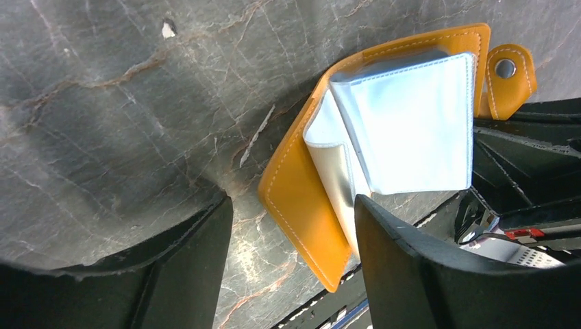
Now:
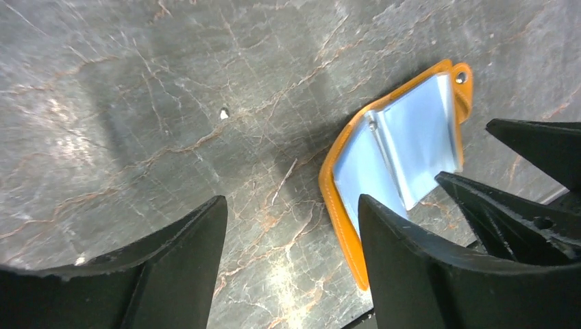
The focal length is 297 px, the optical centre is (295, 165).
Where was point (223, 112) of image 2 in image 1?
[166, 25]
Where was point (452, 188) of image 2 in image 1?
hidden
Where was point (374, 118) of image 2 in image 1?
moved
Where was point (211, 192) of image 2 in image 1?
[152, 150]
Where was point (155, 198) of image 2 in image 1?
[58, 160]
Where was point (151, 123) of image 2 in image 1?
[33, 31]
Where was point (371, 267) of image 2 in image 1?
on the gripper
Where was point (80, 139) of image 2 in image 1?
out of view
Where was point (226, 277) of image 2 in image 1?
hidden
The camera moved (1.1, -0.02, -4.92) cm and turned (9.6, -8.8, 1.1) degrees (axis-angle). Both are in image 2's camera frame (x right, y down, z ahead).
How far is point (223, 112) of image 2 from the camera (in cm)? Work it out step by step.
In image 1: (166, 25)
Lens distortion: small
Corrected for the turn = (166, 25) rotated by (-9.6, 8.8, -1.1) degrees = (221, 89)
Shift in y = 89 − 112 = -23 px
Pixels from centre = 89 − 165 = -76 px
Depth = (focal length × move down − pixels from centre × move ahead) / shift = (297 × (-0.02) − (-76) × (-4.92)) / (-23) = (-5.94 − 373.92) / (-23) = -379.86 / (-23) = 16.5 cm
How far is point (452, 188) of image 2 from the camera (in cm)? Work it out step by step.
In image 1: hidden, so can't triangulate
Depth by eye ≈ 22.4 cm
